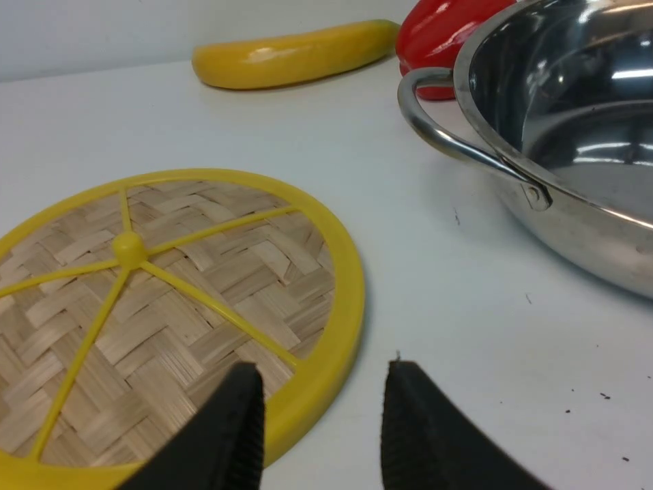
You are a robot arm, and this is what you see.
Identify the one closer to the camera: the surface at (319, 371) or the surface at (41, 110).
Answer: The surface at (319, 371)
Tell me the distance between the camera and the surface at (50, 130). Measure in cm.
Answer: 46.1 centimeters
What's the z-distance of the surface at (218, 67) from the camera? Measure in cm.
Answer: 47.0 centimeters
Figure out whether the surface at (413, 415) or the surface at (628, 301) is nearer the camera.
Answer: The surface at (413, 415)
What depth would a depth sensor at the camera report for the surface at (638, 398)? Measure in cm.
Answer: 26.0 centimeters
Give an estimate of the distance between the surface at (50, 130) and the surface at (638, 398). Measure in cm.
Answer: 42.0 centimeters
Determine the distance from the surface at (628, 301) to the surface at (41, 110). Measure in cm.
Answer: 43.3 centimeters
